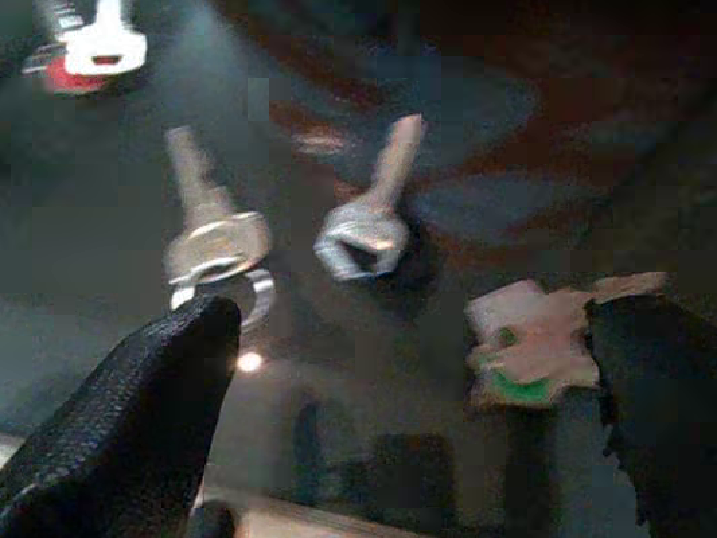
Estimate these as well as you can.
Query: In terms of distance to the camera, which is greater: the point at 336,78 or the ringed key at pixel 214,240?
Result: The point at 336,78.
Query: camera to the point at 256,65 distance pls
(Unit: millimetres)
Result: 189 mm.
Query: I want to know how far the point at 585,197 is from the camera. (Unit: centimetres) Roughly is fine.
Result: 16 cm.
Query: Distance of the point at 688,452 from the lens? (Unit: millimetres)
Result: 71 mm.
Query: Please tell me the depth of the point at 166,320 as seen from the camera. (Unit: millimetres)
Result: 87 mm.
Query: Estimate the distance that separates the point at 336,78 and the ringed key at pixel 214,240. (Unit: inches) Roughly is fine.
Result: 3 in.
